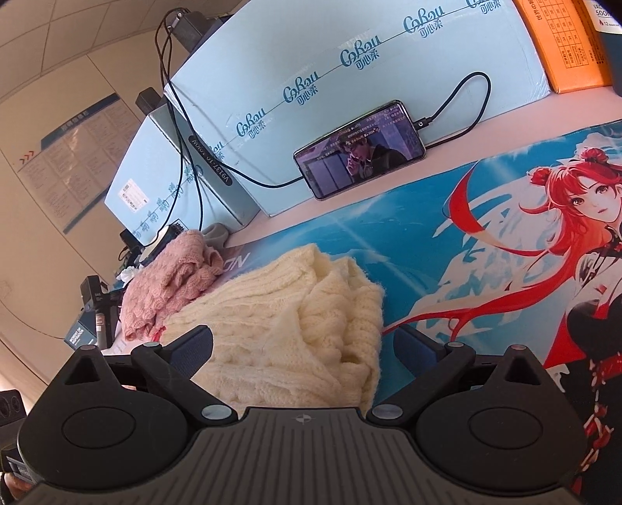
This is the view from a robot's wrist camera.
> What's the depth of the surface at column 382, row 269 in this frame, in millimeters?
210 mm
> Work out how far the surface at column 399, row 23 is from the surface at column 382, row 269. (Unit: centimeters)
27.3 cm
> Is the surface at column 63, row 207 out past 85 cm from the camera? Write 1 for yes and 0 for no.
1
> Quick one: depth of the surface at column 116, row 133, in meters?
1.951 m
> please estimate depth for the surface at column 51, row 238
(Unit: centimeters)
149.6 cm
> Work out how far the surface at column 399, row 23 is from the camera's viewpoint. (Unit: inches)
9.0 in
